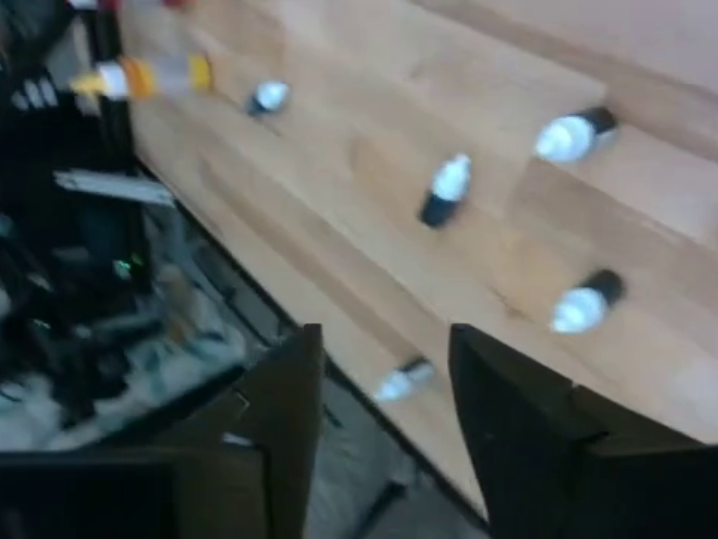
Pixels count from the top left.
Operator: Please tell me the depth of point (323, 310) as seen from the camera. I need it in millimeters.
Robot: 460mm
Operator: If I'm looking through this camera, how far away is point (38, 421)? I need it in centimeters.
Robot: 251cm
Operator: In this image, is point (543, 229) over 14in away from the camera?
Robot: no
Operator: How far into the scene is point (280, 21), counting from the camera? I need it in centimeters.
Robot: 36cm
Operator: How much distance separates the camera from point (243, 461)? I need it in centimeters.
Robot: 5cm
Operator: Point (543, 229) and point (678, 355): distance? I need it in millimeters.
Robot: 87mm
